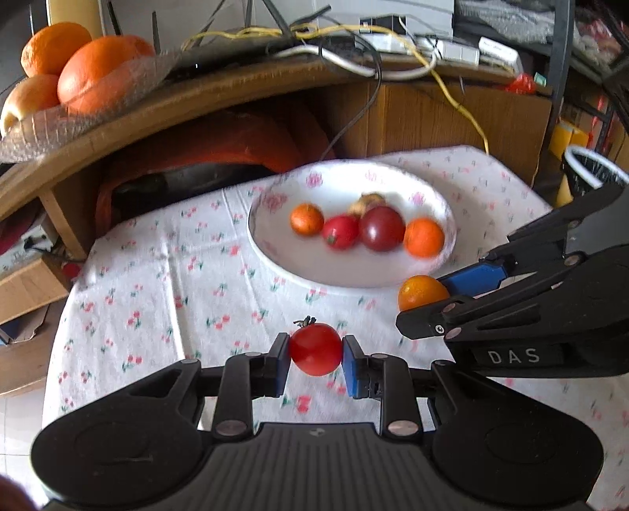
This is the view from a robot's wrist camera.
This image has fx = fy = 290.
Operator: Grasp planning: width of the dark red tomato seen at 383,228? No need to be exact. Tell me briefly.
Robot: Roughly 4cm.
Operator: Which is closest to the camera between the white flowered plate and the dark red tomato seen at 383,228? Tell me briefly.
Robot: The dark red tomato is closer.
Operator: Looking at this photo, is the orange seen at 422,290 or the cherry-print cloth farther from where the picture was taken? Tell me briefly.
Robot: My answer is the cherry-print cloth.
